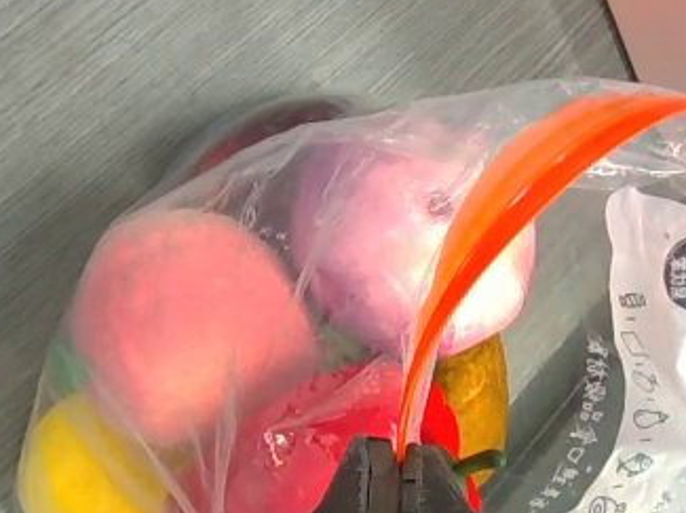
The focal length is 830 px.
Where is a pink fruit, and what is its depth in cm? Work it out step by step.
Location: (191, 328)
Endpoints: (91, 368), (279, 262)
Size in the image = √((279 − 91)² + (368 − 262)²) = 216 px
Real size ≈ 6.1 cm
Distance from the camera = focal length × real size / size in the image = 830 × 6.1 / 216 = 23.4 cm
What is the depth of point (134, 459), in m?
0.247
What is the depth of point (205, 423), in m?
0.234
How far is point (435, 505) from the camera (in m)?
0.108
